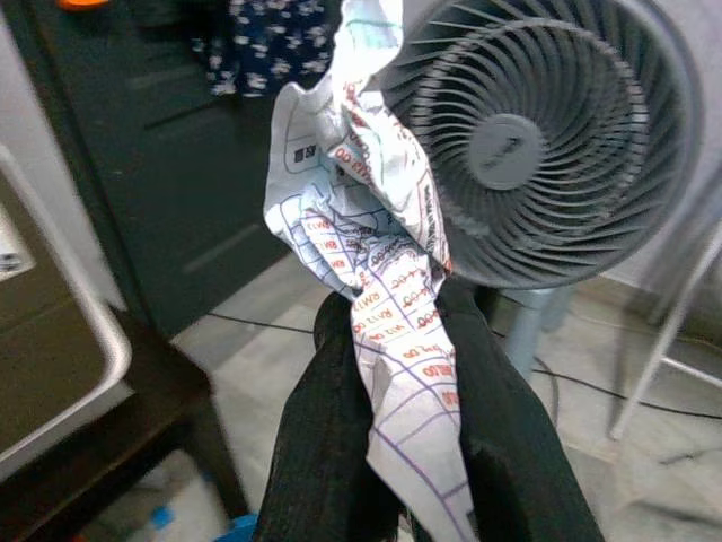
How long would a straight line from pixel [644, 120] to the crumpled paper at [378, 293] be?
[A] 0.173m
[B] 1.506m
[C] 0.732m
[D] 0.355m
[D]
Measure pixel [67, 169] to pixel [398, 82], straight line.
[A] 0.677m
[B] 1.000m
[A]
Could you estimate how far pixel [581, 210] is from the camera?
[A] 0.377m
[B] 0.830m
[A]
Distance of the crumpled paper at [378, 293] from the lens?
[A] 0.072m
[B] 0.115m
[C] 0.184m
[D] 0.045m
[A]
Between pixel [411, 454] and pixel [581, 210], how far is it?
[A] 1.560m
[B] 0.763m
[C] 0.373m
[C]
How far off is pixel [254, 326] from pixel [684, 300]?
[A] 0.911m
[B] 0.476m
[A]
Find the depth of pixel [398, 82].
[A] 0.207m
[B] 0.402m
[B]
